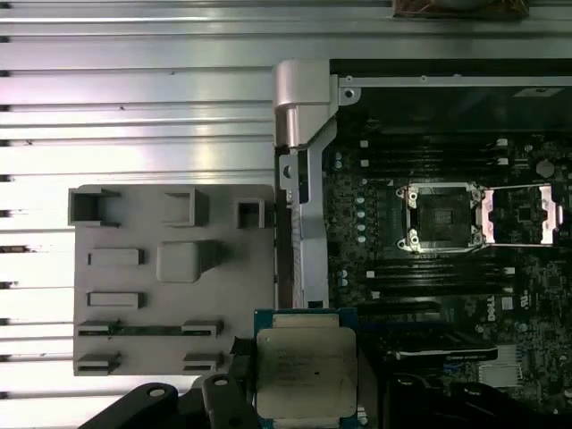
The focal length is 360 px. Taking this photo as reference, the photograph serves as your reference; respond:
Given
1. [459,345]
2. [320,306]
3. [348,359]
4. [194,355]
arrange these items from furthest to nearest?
[194,355]
[459,345]
[320,306]
[348,359]

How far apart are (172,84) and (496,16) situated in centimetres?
38.9

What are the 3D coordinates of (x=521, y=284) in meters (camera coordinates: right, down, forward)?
(0.259, 0.071, 0.383)

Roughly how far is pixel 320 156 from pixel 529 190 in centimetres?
28.3

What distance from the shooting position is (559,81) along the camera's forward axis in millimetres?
238

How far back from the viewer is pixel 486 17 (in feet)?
1.36

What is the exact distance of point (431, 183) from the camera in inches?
15.08

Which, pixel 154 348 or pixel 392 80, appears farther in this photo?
pixel 154 348

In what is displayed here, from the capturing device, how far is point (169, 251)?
250 mm

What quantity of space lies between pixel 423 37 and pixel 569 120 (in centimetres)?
17.8

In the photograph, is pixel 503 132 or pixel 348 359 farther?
pixel 503 132

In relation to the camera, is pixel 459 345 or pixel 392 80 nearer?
pixel 392 80

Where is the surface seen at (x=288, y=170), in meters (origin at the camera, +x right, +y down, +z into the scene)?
(0.003, -0.034, 0.247)

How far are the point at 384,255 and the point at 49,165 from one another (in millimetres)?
385

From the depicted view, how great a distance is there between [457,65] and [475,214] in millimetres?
196

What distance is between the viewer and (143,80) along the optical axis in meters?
0.40

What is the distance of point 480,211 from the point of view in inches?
14.86

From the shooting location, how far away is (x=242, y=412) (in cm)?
9.5

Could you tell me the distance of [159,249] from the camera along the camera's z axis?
0.823 feet

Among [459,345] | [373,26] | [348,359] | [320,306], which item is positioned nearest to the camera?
[348,359]

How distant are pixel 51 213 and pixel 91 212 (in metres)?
0.06

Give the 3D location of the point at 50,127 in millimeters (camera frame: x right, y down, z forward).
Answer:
(-265, -105, 397)

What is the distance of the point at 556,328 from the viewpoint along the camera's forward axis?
15.03 inches
